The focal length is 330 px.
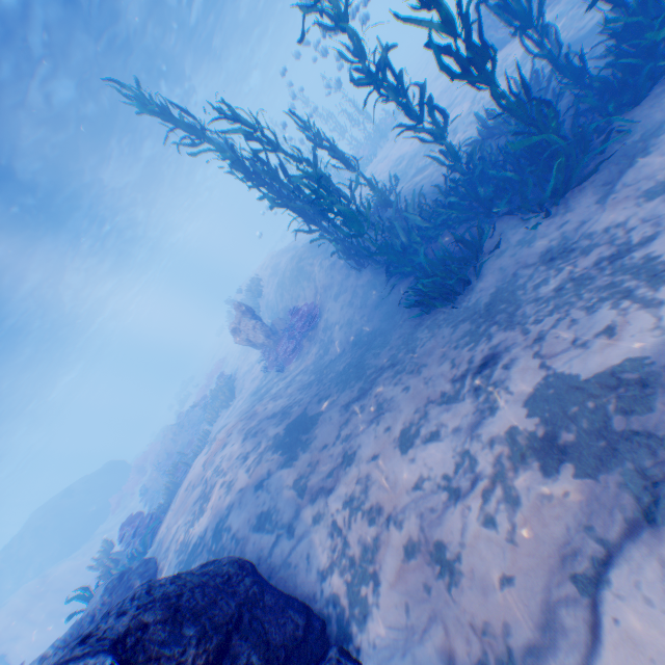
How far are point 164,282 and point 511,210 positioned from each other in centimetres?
7260

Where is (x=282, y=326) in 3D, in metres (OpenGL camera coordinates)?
(-2.30, 0.26, -15.15)

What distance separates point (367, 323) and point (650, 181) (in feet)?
20.2

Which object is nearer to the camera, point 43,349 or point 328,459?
point 328,459

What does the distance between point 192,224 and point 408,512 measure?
62.9 m

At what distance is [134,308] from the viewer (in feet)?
181

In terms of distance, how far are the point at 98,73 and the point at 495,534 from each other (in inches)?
813

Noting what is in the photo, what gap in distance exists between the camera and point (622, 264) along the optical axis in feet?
12.9

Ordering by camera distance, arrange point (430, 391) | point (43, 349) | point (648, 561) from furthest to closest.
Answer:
point (43, 349)
point (430, 391)
point (648, 561)

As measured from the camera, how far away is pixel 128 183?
77.7 feet

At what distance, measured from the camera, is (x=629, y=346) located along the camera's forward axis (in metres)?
2.94

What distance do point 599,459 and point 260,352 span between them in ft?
58.7

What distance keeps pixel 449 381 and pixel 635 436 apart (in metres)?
2.32

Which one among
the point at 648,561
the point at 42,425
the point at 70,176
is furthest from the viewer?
the point at 42,425

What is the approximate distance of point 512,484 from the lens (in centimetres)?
301

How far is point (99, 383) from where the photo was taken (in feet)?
233

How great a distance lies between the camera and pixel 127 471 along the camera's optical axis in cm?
3178

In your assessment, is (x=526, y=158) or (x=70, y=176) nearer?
(x=526, y=158)

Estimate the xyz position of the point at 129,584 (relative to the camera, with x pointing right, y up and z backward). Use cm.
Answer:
(-449, -557, -735)

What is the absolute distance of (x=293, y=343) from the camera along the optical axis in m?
13.1

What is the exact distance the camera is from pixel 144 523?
1158cm

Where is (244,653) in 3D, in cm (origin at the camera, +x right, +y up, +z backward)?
(-81, -297, -308)
